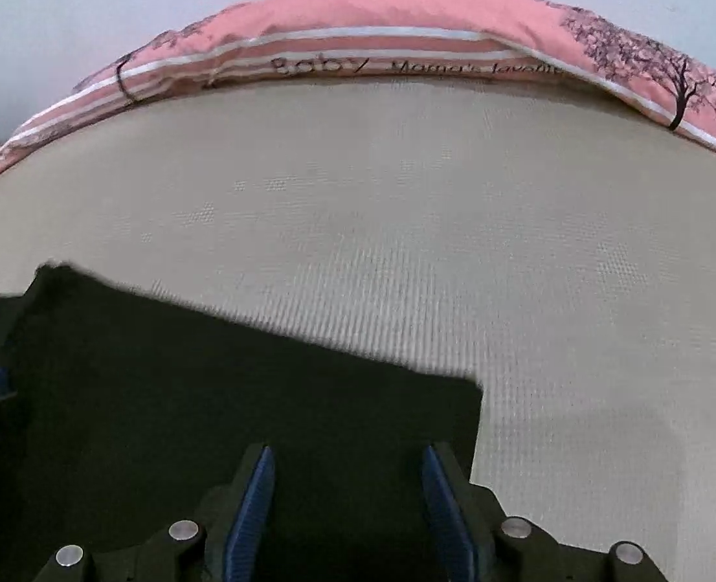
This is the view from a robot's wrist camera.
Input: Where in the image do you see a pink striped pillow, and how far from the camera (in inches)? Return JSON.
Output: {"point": [412, 48], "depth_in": 12}
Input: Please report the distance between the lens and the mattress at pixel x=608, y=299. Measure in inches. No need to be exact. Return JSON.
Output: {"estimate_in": 7}
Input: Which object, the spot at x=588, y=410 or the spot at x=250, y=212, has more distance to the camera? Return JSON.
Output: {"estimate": "spot at x=250, y=212"}
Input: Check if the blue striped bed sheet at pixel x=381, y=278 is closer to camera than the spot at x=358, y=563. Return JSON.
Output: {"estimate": null}
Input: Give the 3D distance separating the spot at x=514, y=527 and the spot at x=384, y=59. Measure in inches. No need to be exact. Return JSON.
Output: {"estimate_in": 14}
